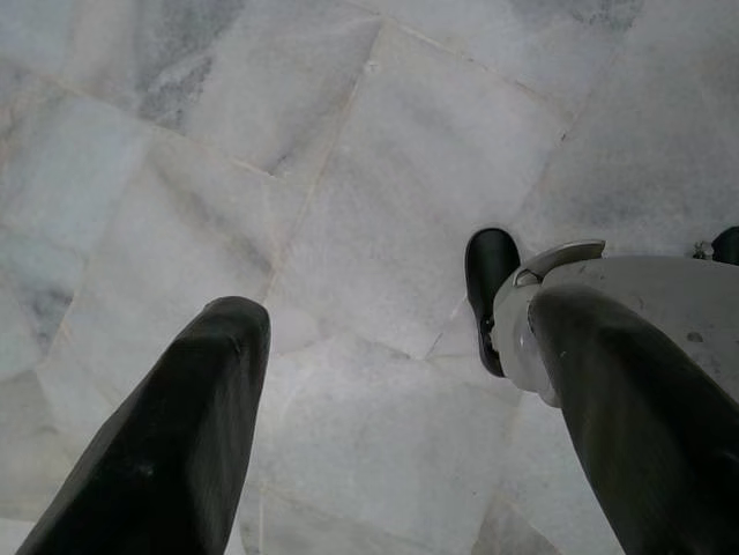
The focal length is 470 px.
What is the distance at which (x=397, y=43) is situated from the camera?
0.601m

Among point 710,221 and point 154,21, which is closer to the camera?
point 710,221

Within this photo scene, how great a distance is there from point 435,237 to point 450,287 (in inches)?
2.72

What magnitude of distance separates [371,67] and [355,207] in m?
0.181

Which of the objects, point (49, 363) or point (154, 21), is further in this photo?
point (49, 363)

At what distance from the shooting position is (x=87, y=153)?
682 millimetres

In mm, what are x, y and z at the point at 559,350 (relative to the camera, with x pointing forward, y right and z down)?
(94, 37, 15)

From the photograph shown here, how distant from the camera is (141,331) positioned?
0.699 metres

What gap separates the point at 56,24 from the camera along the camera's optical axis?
0.666 meters

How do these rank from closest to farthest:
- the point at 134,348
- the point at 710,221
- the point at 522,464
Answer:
the point at 710,221
the point at 522,464
the point at 134,348

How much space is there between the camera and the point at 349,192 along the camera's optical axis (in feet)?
2.073

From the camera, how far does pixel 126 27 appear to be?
2.135 feet

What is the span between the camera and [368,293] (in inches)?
25.35

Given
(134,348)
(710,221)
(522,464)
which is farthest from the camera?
(134,348)

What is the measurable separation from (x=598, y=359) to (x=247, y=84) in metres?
0.655

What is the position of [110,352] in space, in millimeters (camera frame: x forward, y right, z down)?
(711, -400, 114)

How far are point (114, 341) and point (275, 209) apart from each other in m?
0.324

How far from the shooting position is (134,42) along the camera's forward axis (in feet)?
2.138

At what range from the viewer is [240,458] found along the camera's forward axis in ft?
0.261

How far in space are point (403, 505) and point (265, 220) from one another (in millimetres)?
450

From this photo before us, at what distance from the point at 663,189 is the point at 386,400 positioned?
1.476 feet

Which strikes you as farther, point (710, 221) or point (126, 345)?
point (126, 345)

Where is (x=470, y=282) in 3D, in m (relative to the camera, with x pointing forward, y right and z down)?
(0.611, 0.125, 0.008)
